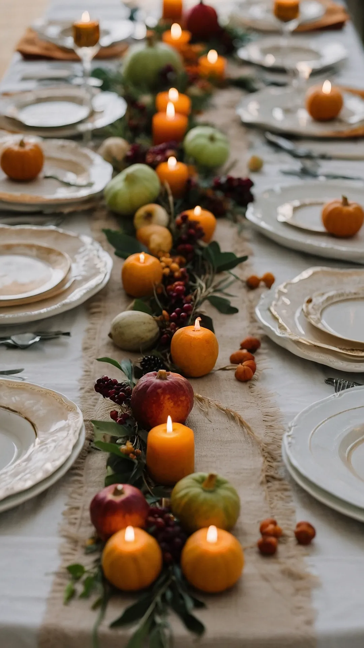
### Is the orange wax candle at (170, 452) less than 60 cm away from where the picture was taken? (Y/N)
N

